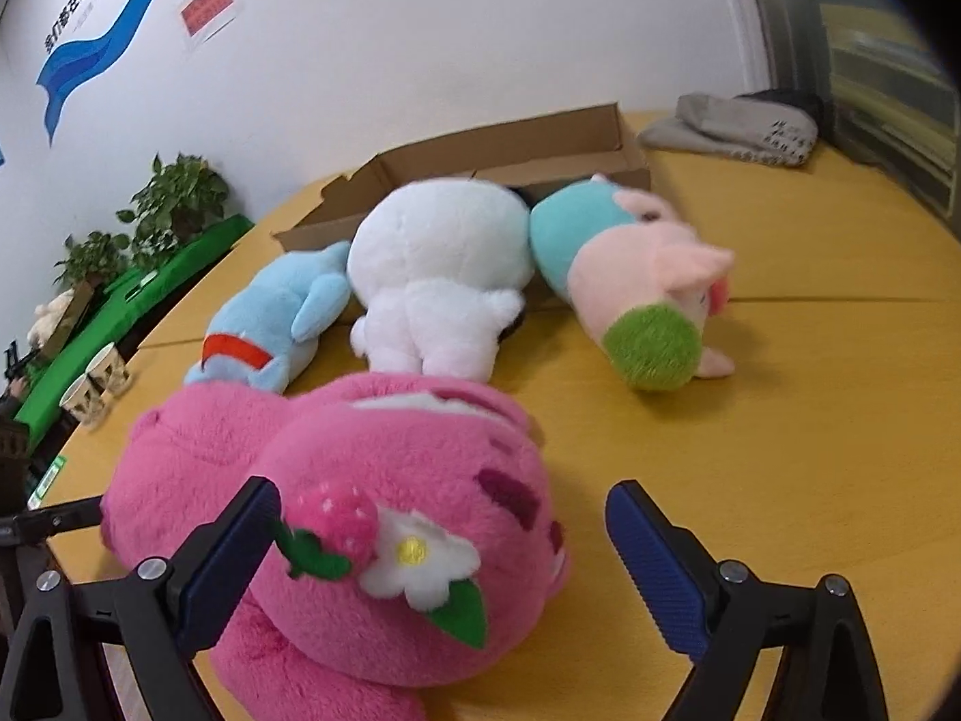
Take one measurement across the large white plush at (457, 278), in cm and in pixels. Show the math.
Actual span ≈ 14.6 cm
Endpoints: (347, 267), (524, 285)
Apparent span = √((524 − 347)² + (285 − 267)²) = 178 px
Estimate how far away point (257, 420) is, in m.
0.201
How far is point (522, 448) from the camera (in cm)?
16.3
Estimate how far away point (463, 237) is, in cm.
29.4
